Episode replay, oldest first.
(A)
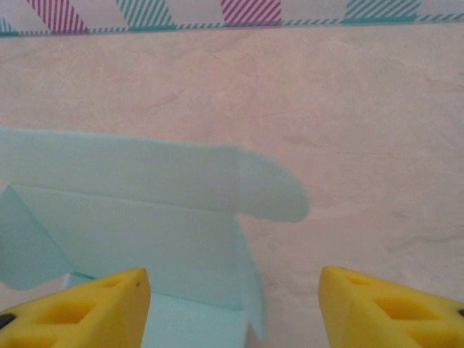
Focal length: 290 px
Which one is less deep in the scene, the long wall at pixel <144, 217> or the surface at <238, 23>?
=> the long wall at pixel <144, 217>
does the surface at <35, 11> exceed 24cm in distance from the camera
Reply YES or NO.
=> YES
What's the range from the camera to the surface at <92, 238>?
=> 19.6cm
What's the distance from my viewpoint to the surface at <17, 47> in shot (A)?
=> 51.7cm
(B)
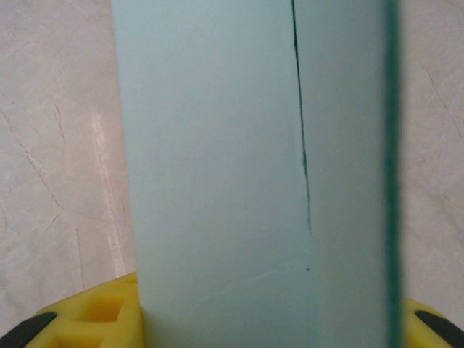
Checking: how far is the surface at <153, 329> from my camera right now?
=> 6.1cm
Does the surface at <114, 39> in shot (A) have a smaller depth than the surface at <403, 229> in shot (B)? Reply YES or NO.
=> NO
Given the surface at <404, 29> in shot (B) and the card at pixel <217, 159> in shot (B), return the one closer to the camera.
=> the card at pixel <217, 159> in shot (B)
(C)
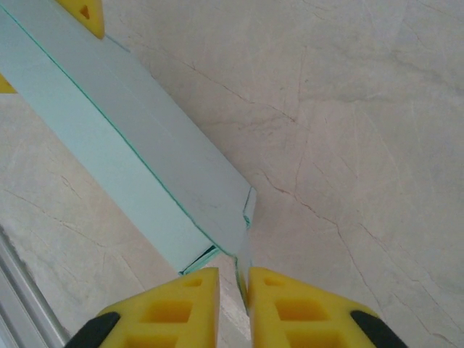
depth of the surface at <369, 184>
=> 20.0cm
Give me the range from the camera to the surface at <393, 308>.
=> 19.2cm
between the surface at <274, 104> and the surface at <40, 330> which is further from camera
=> the surface at <40, 330>
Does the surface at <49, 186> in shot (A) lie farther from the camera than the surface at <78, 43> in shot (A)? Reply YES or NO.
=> NO
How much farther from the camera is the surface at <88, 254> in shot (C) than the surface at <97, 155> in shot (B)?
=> 4.2cm
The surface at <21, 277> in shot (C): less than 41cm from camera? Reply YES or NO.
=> YES
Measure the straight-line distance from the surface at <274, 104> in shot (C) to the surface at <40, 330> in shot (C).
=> 29.7cm
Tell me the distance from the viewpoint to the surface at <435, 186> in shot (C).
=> 18.9cm
